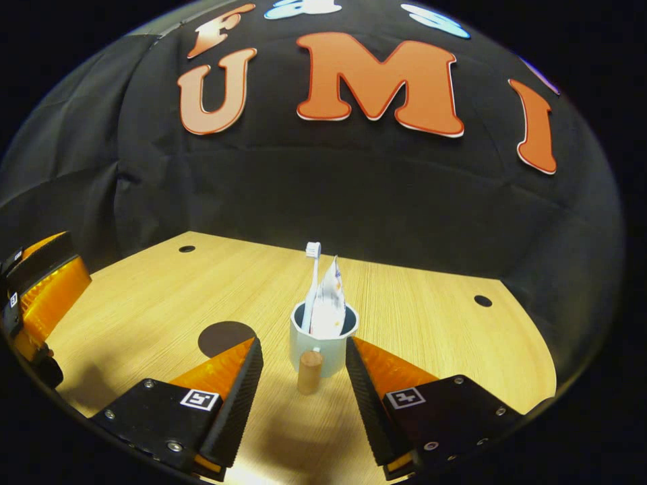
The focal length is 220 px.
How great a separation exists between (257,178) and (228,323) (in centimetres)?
43.2

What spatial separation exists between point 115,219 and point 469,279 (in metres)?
1.29

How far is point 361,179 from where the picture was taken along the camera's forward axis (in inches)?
19.33

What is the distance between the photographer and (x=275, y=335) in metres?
0.30

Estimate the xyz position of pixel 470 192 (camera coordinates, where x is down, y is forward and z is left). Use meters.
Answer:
(-0.135, 0.422, -0.356)

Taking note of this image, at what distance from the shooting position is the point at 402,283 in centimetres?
53.0

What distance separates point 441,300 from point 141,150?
110.3 cm

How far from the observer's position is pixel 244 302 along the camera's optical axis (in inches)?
15.19

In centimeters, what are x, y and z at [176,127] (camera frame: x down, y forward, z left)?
(-44.2, 49.6, 46.7)

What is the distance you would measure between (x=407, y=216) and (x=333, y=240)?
21.7 cm

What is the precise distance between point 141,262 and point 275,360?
0.54 m

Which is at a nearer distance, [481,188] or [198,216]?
[481,188]

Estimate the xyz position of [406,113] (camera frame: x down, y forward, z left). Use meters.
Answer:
(-0.313, 0.364, -0.188)

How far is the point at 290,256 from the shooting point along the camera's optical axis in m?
0.61

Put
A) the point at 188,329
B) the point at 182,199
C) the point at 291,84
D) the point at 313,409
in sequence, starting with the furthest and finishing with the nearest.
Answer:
the point at 182,199 > the point at 291,84 > the point at 188,329 > the point at 313,409

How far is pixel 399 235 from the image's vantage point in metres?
0.55

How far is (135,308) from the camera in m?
0.29

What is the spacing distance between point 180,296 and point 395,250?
54.9cm

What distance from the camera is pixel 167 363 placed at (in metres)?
0.20

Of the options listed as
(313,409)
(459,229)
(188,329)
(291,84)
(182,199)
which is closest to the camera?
(313,409)

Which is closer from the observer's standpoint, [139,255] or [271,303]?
[271,303]

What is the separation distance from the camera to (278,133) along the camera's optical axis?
1.543ft

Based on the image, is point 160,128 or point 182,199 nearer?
point 160,128
